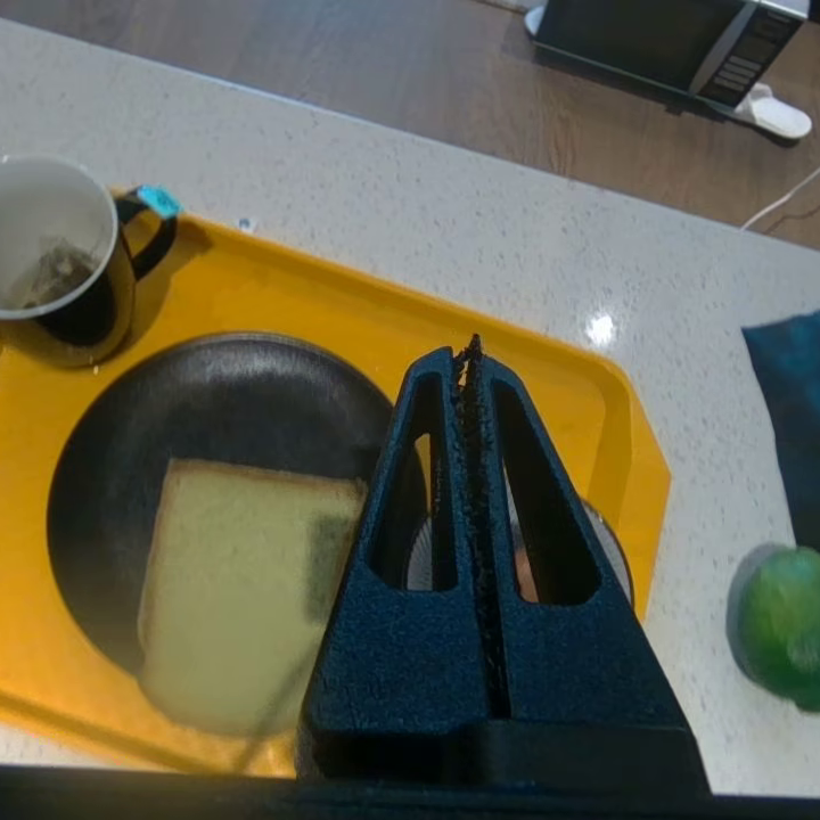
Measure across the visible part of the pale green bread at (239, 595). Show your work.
Actual span ≈ 12.2 cm
Endpoints: (210, 731), (267, 470)
Span in the image = √((267 - 210)² + (731 - 470)²) = 267 px
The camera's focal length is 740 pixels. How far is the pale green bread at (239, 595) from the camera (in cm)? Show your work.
Distance from the camera = focal length · actual span / span in the image = 740 · 12.2 / 267 = 33.8 cm
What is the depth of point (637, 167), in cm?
138.0
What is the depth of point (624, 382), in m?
0.42
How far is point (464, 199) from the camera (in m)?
0.46
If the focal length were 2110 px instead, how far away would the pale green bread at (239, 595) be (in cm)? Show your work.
Distance from the camera = focal length · actual span / span in the image = 2110 · 12.2 / 267 = 96.4 cm
